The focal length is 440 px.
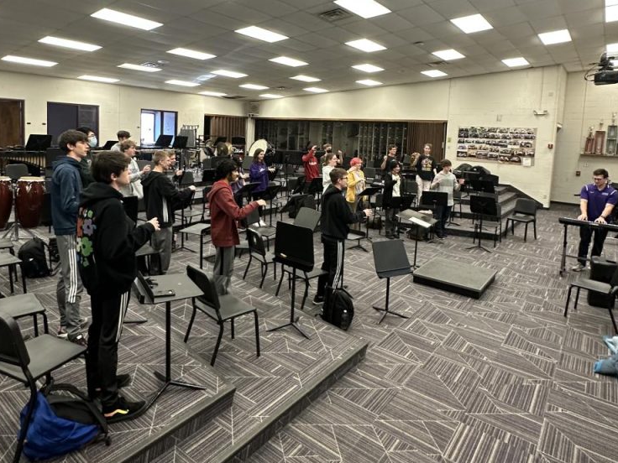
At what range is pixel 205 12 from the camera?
22.9 ft

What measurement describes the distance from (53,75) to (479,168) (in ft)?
43.1

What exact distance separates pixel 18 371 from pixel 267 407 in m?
1.59

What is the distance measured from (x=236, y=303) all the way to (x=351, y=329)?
1.49 m

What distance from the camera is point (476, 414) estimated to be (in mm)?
3374

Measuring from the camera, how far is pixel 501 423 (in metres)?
3.30

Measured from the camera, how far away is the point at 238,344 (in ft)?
12.9

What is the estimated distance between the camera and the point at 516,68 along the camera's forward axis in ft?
40.2

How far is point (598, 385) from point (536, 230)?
7.02m

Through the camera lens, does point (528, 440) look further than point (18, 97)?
No

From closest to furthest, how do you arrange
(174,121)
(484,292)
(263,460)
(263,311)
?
(263,460) < (263,311) < (484,292) < (174,121)

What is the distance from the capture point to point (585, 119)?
13.2 metres

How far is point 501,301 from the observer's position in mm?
5716

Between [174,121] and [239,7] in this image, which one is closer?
[239,7]

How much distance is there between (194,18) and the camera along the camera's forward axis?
7.35 m

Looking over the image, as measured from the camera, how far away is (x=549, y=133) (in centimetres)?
1230

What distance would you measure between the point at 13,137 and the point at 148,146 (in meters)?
4.01

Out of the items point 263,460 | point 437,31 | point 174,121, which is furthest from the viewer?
point 174,121

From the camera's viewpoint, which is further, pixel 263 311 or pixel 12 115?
pixel 12 115

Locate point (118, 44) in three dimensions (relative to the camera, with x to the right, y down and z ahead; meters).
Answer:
(-4.00, -3.92, 9.07)

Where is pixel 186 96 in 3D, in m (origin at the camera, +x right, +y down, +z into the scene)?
(-4.96, -5.46, 17.63)

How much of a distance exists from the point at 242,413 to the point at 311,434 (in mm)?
499

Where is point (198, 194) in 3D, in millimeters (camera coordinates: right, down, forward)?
(-2734, -921, 10759)
